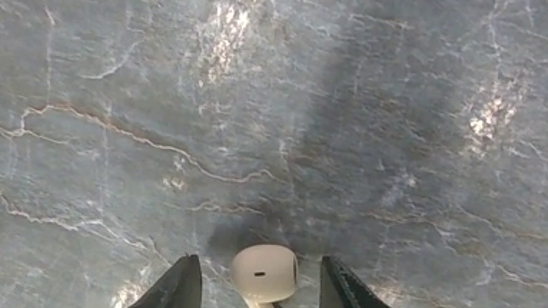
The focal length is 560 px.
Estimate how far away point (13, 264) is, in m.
0.175
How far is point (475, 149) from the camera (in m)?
0.133
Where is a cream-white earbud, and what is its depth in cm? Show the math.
Pixel: (265, 270)
Endpoints: (241, 295), (292, 295)
Apparent span = 292 − 241 = 51 px
Actual span ≈ 1.4 cm
Depth = focal length × actual span / apparent span = 560 × 1.4 / 51 = 15.4 cm
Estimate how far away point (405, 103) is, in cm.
13.2
